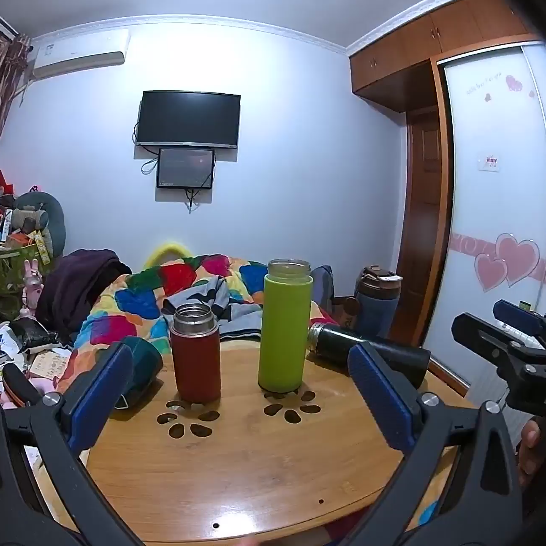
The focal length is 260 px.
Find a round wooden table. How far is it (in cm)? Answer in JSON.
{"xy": [241, 470], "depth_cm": 20.7}
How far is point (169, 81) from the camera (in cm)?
155.3
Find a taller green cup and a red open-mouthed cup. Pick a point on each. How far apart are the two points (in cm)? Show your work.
Taller green cup: pixel (286, 327), depth ≈ 31.5 cm
Red open-mouthed cup: pixel (196, 354), depth ≈ 28.7 cm
Difference in the image plane ≈ 11.1 cm
Depth difference = 31.5 - 28.7 = 2.8 cm
Straight-line distance = sqrt(difference in the image plane^2 + depth difference^2) = sqrt(11.1^2 + 2.8^2) = 11.4 cm
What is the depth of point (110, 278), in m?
0.958
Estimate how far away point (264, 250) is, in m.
2.097
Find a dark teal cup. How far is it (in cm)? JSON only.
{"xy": [144, 369], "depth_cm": 30.3}
